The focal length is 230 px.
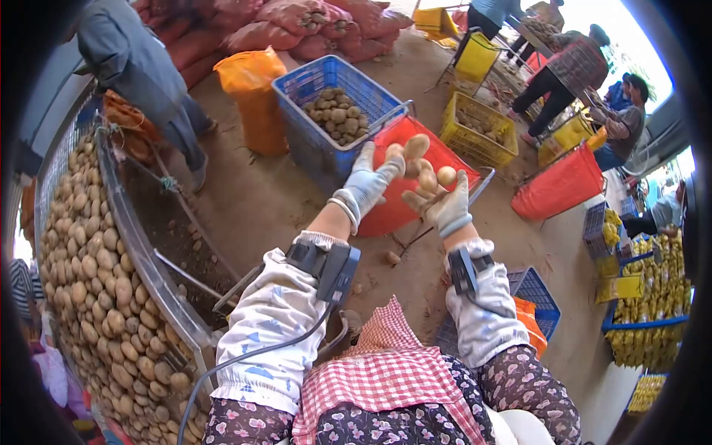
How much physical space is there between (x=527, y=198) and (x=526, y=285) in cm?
60.7

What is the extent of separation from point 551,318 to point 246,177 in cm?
214.8

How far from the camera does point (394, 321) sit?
64.9cm

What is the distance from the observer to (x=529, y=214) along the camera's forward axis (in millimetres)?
1240

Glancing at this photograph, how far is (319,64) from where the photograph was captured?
2.855 feet

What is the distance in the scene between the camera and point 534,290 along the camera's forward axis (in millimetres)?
1041

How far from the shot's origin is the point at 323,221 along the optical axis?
0.30 meters

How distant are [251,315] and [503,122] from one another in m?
1.90

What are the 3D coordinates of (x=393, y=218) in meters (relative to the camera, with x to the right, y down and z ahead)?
(0.225, -0.055, 1.237)

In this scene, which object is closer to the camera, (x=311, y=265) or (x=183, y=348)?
(x=311, y=265)

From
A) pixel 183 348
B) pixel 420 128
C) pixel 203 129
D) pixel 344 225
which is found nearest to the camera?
pixel 344 225

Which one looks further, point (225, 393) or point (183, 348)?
point (183, 348)

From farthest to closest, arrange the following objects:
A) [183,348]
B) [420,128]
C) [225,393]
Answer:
1. [420,128]
2. [183,348]
3. [225,393]

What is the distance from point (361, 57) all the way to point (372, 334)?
80.02 inches

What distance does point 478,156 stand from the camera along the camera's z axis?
1340mm

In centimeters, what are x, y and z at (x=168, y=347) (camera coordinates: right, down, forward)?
(-47.5, 30.6, 37.9)

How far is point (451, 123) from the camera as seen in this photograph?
1.25 m

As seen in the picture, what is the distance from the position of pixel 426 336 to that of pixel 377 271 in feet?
1.64

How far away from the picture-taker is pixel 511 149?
1.16m

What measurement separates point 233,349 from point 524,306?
3.966ft

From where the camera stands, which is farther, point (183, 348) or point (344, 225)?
point (183, 348)

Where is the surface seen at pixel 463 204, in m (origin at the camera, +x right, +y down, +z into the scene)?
(0.202, -0.044, 0.377)

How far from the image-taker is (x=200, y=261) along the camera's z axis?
3.829ft
